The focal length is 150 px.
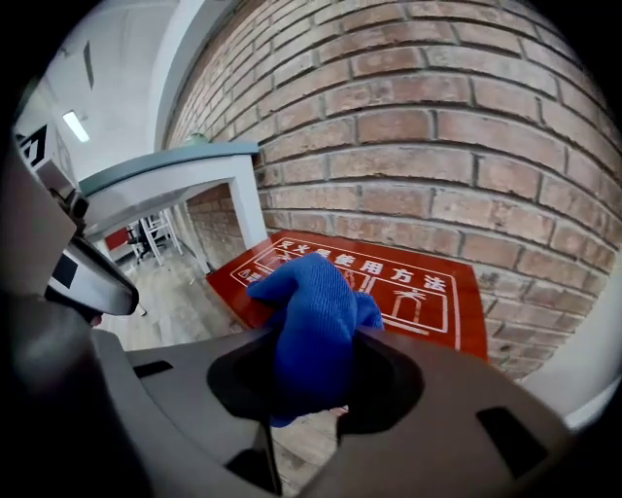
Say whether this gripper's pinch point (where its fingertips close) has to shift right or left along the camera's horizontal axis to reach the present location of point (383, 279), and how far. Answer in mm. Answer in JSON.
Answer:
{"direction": "right", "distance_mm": 88}

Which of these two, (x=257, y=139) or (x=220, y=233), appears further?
(x=220, y=233)

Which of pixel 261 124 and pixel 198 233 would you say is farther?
pixel 198 233

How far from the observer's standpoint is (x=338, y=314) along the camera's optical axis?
0.069 metres

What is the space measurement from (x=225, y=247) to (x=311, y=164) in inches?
27.51

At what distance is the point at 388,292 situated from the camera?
0.142 m

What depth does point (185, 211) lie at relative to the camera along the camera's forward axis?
3.335 ft

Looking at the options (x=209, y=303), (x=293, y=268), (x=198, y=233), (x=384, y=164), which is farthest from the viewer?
(x=198, y=233)

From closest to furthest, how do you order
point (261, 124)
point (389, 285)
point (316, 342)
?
point (316, 342) → point (389, 285) → point (261, 124)

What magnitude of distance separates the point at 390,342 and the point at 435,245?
232 millimetres

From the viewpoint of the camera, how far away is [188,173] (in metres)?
0.220

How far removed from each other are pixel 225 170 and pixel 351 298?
0.364 m

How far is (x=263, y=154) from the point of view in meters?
0.334

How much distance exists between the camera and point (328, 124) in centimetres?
21.9

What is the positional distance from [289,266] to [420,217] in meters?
0.230

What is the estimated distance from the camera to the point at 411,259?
0.178m

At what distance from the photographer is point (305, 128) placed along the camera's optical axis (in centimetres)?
24.7

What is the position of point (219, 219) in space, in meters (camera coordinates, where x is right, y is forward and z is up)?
(-0.472, 0.659, 0.148)

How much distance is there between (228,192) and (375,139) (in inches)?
20.70

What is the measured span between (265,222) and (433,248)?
43.3 cm

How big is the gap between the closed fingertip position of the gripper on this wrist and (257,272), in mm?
126

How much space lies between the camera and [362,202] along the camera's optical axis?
0.835 feet

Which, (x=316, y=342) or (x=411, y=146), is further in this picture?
(x=411, y=146)

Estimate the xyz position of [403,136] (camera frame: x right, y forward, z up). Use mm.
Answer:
(137, 169, 169)

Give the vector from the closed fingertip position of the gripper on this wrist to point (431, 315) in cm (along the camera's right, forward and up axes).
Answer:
(11.7, 0.0, -0.9)

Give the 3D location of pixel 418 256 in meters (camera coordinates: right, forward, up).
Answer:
(0.148, 0.180, -0.010)

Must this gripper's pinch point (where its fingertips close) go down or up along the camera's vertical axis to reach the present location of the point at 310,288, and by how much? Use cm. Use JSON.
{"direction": "up", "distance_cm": 3.2}
